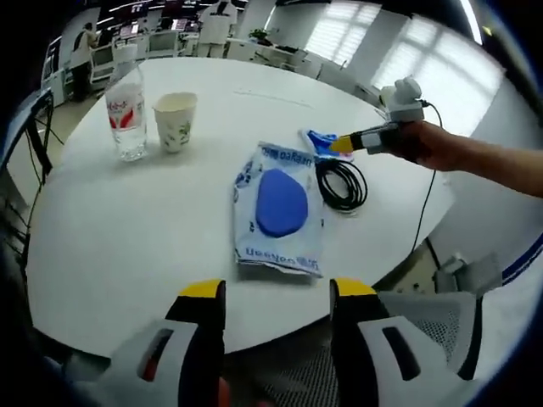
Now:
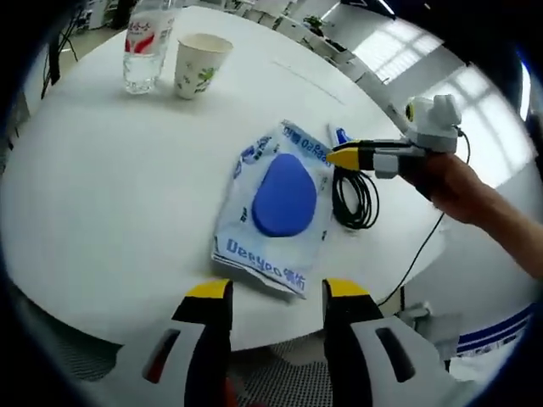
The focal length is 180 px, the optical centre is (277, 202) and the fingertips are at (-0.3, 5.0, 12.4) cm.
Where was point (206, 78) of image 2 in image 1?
[186, 131]
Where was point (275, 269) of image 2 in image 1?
[289, 260]
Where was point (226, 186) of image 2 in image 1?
[230, 210]
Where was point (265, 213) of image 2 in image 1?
[268, 220]
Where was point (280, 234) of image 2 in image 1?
[285, 233]
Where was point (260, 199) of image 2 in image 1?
[260, 211]
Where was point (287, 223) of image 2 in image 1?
[287, 222]
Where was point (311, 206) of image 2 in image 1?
[304, 203]
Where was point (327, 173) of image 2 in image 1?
[309, 173]
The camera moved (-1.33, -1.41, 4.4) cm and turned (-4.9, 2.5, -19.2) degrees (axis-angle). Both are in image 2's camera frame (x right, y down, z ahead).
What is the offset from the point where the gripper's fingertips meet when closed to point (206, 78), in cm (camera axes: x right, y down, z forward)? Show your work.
Match in image 1: (186, 131)
Lens distortion: too large to triangulate
Depth by eye ≈ 16.8 cm
Right of the camera ≈ -8.6 cm
Down from the camera ≈ -15.1 cm
From the fingertips = (right, down, depth) - fingertips = (-8.6, -15.1, 16.8) - (-0.3, 5.0, 12.4) = (-8.3, -20.1, 4.4) cm
Between the fingers? no
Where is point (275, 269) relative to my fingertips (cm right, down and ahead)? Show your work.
Match in image 1: (289, 260)
Lens distortion: small
Corrected for the turn = (289, 260) rotated by (4.9, -2.5, 19.2) degrees = (264, 243)
Disparity in y = 243 - 269 = -26 px
Pixels from centre = 243 - 202 = 41 px
Depth = (focal length * move down - pixels from centre * move ahead) / disparity = (180 * (-1.41) - 41 * 4.4) / (-26) = (-253.8 - 180.4) / (-26) = -434.2 / (-26) = 16.7 cm
Right of the camera ≈ -0.2 cm
Down from the camera ≈ 6.5 cm
From the fingertips = (right, down, depth) - fingertips = (-0.2, 6.5, 16.7) - (-0.3, 5.0, 12.4) = (0.1, 1.5, 4.3) cm
Between the fingers? no
